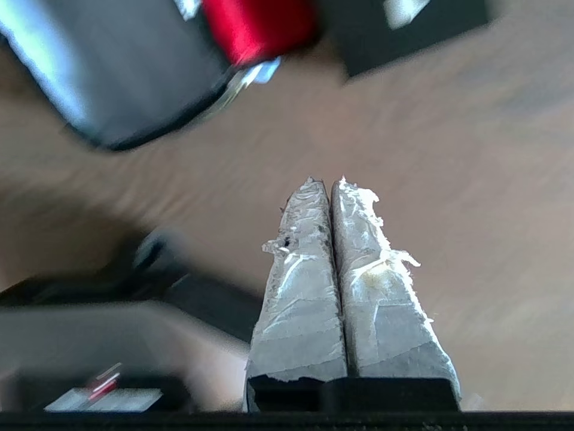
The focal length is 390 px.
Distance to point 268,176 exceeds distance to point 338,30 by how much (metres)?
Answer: Approximately 0.209 meters.
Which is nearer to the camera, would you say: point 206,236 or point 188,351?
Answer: Point 188,351.
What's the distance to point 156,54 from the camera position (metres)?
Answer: Approximately 0.547 meters.
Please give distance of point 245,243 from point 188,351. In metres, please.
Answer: Approximately 0.244 meters.
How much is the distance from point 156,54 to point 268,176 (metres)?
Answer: Approximately 0.234 meters.
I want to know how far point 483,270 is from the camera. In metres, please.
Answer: Approximately 0.596 meters.
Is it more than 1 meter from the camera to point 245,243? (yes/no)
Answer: No.
